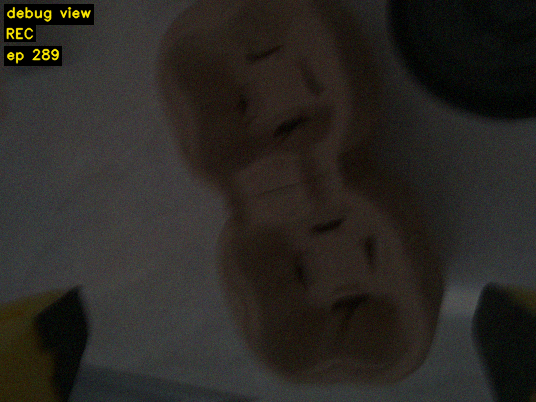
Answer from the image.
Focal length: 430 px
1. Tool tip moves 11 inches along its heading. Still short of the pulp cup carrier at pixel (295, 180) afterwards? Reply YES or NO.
NO
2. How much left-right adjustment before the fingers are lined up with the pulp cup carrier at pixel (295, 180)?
Should be 0.3 inches to the right.
